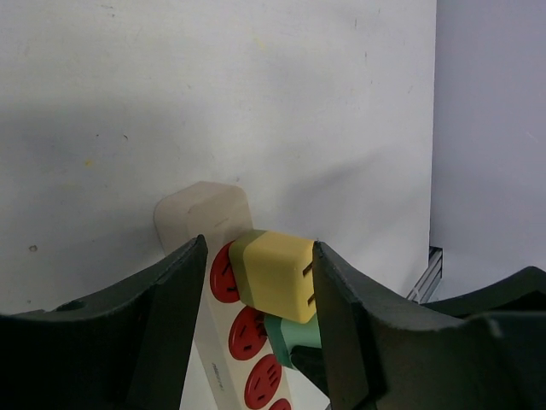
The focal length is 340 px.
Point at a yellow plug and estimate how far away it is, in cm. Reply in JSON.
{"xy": [270, 260], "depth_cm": 16.7}
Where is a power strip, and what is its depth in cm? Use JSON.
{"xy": [247, 379], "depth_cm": 21.5}
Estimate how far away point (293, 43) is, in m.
0.26
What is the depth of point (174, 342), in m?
0.10
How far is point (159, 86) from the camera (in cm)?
17.6
